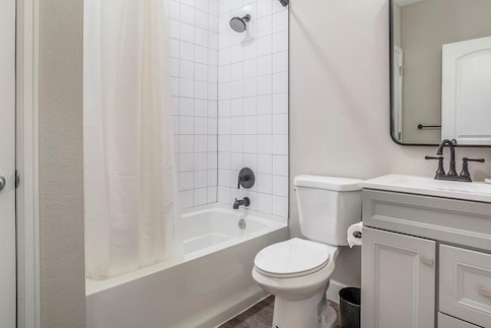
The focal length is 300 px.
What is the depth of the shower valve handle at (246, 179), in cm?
249.0
